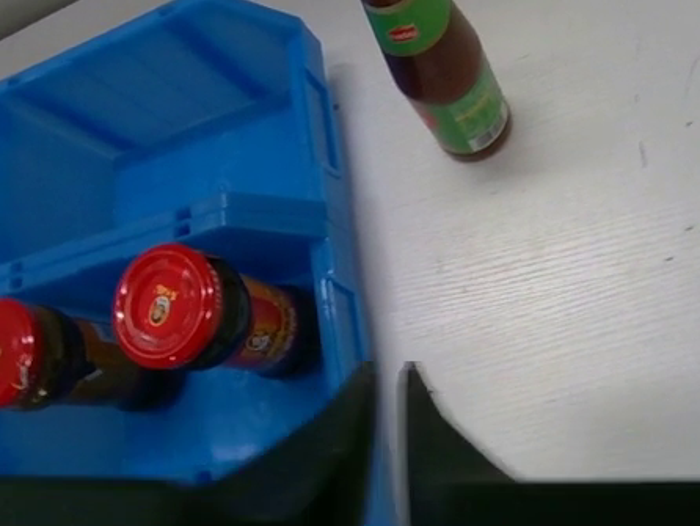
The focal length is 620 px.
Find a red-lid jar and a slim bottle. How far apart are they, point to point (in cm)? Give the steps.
Red-lid jar: at (189, 313), depth ~ 31.1 cm
Slim bottle: at (430, 43), depth ~ 30.3 cm
Gap across the image ~ 18.1 cm
Depth gap = 31.1 - 30.3 = 0.8 cm
Distance = sqrt(gap across the image**2 + depth gap**2) = sqrt(18.1**2 + 0.8**2) = 18.1 cm
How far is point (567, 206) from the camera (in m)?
0.395
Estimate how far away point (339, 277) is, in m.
0.388
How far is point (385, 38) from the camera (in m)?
0.301
